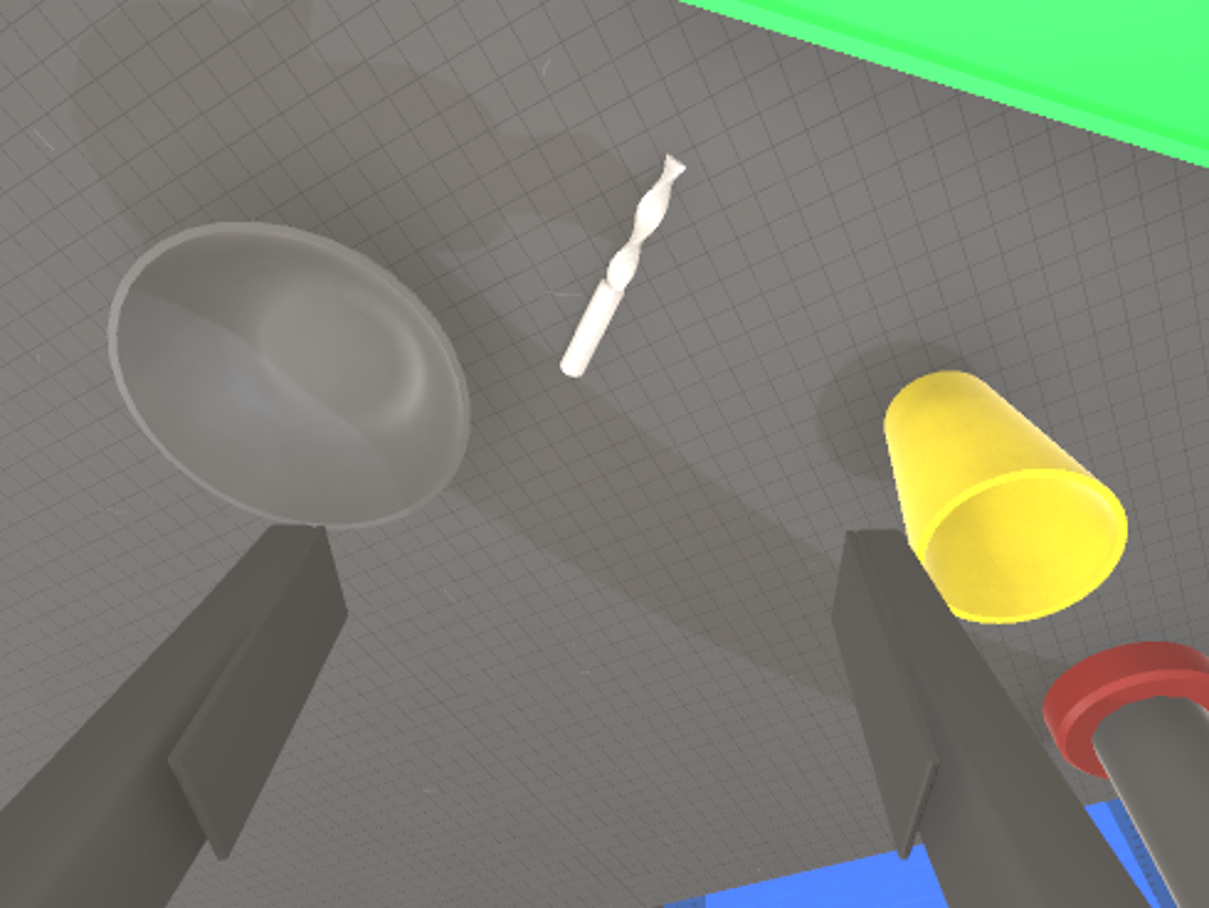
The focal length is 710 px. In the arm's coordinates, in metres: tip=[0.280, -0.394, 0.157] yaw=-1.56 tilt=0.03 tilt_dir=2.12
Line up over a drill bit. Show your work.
Drill bit: at (620, 272)
Where the gripper would land: (639, 250)
Offset right in the image ≈ -0.006 m
Offset up in the image ≈ -0.007 m
Image right, in the arm's axes = (cos(yaw), sin(yaw)) = (cos(-1.56), sin(-1.56)) = (0.011, -1.000)
Image up, in the arm's axes = (-sin(yaw), cos(yaw)) = (1.000, 0.011)
Move = offset right × image right + offset up × image up = -0.006 × (0.011, -1.000) + (-0.007) × (1.000, 0.011) = (-0.007, 0.006) m
Goal = tip + move = (0.280, -0.394) + (-0.007, 0.006) = (0.273, -0.388) m
Distance to move = √((-0.007)² + 0.006²) = 0.009 m
Lined up to begin with (within 0.02 m)? 0.009 < 0.02, so yes
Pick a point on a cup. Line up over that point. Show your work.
Cup: at (1010, 524)
Where the gripper would land: (639, 250)
Offset right in the image ≈ 0.144 m
Offset up in the image ≈ -0.092 m
Image right, in the arm's axes = (cos(yaw), sin(yaw)) = (cos(-1.56), sin(-1.56)) = (0.011, -1.000)
Image up, in the arm's axes = (-sin(yaw), cos(yaw)) = (1.000, 0.011)
Move = offset right × image right + offset up × image up = 0.144 × (0.011, -1.000) + (-0.092) × (1.000, 0.011) = (-0.090, -0.145) m
Goal = tip + move = (0.280, -0.394) + (-0.090, -0.145) = (0.190, -0.539) m
Distance to move = √((-0.090)² + (-0.145)²) = 0.171 m
Lined up to begin with (within 0.02 m)? 0.171 ≥ 0.02, so no
